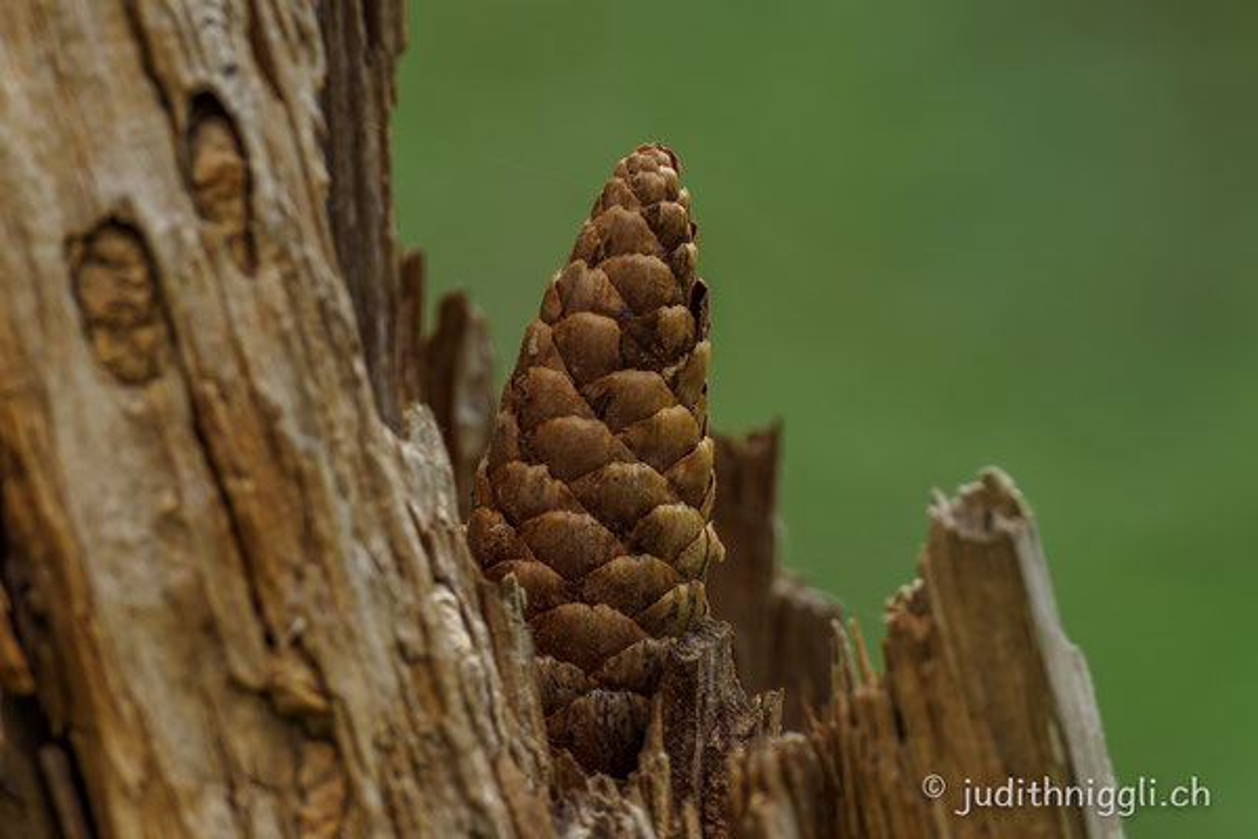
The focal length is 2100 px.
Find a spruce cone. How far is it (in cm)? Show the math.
Location: (606, 466)
Edges: (588, 768), (644, 145)
Size in pixels = √((644 - 588)² + (768 - 145)²) = 626 px
Real size ≈ 10.3 cm
Depth = focal length × real size / size in pixels = 2100 × 10.3 / 626 = 34.6 cm
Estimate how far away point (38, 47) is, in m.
0.30
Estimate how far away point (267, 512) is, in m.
0.30
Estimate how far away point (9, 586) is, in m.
0.30
